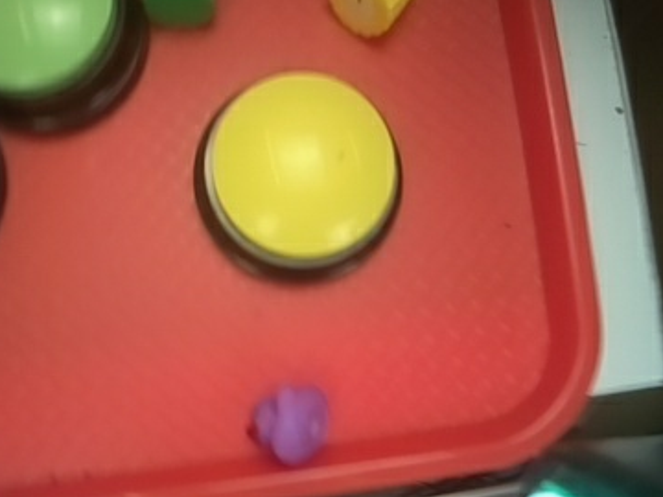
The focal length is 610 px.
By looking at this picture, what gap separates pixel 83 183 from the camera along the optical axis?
0.848ft

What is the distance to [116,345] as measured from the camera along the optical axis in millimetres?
249

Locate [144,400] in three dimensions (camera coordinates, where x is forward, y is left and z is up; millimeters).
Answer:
(247, 78, -63)

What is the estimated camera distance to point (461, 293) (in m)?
0.269

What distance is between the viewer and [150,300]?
0.254 metres

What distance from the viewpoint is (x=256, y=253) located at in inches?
9.32

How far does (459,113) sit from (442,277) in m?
0.074

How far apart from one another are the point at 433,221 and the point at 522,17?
0.328ft

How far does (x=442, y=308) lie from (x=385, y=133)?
0.080 metres

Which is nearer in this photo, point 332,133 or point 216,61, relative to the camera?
point 332,133

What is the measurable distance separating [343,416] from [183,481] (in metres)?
0.072

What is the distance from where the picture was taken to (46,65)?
0.754 ft

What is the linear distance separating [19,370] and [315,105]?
0.163 m

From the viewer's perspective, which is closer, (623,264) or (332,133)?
(332,133)

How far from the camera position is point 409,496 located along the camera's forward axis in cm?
24.7

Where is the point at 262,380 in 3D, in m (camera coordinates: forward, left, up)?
(0.253, 0.029, -0.055)

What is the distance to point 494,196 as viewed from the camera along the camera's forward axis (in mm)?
278

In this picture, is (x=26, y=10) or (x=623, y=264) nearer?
(x=26, y=10)

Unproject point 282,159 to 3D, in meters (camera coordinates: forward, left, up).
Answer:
(0.229, 0.018, 0.033)

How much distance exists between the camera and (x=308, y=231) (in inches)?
9.11

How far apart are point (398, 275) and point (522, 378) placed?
71 mm
